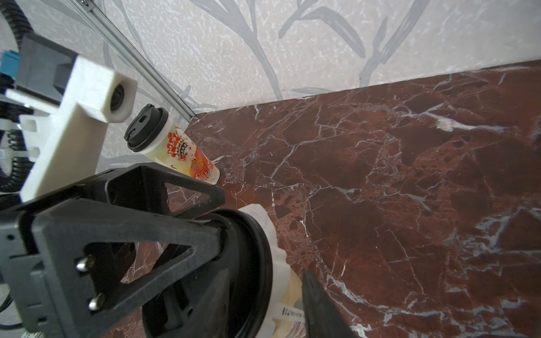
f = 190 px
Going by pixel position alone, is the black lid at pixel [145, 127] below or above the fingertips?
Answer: The black lid at pixel [145, 127] appears above the fingertips in the photo.
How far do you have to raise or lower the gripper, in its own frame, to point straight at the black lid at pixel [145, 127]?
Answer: Approximately 8 mm up.
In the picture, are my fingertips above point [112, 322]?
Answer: Yes.
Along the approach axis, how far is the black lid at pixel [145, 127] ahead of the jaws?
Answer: About 244 mm.
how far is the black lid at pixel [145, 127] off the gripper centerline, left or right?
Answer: Estimate: 198 mm to the left.
